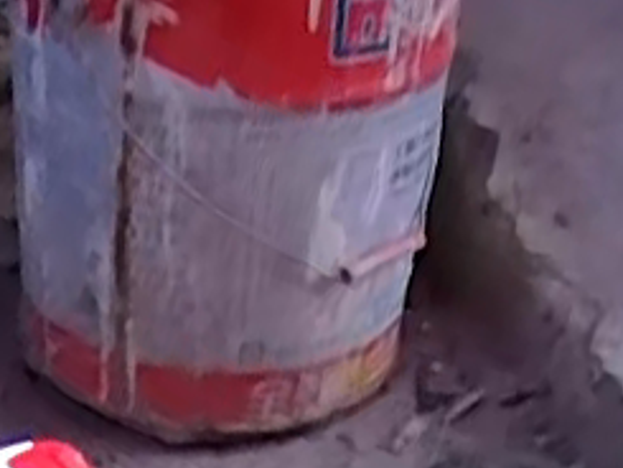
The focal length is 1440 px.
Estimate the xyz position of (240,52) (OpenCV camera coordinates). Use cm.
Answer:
(-4.1, -10.3, 82.7)

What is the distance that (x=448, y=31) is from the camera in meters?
0.876

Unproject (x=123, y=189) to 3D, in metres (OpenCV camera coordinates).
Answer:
(-0.110, -0.026, 0.839)

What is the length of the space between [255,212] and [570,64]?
1.246ft

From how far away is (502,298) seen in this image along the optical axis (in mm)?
1009

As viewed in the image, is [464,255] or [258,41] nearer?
[258,41]

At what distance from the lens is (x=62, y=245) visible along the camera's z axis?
0.889 metres

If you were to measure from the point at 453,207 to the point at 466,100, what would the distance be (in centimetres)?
11.8

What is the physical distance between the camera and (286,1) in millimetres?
787

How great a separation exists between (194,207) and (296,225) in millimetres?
60

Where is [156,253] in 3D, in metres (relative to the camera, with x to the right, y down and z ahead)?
(-0.092, 0.011, 0.850)

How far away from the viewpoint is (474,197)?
3.423 feet

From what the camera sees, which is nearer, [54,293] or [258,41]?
[258,41]

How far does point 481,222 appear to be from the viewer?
103.1 cm

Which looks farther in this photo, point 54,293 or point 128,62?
point 54,293

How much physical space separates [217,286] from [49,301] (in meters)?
0.133

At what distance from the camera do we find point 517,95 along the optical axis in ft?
3.600

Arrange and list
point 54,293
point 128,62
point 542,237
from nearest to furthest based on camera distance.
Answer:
point 128,62 → point 54,293 → point 542,237

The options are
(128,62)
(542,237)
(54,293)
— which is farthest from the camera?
(542,237)

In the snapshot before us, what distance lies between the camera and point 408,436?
945 mm

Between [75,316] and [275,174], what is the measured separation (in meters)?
0.190

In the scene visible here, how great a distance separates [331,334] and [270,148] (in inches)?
6.39

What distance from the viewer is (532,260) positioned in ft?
3.284
